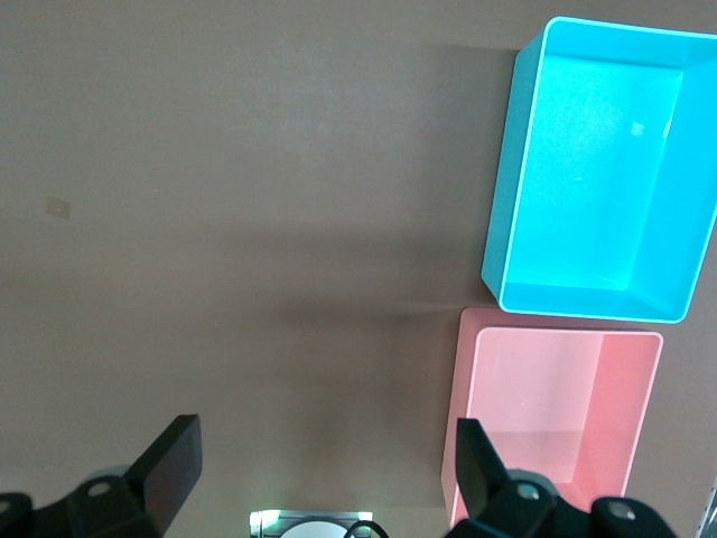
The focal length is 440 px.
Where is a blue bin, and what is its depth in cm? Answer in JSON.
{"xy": [606, 198], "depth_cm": 59.1}
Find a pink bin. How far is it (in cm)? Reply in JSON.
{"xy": [558, 397], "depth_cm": 66.3}
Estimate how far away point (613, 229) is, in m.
0.602
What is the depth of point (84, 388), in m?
0.620
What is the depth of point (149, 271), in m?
0.583
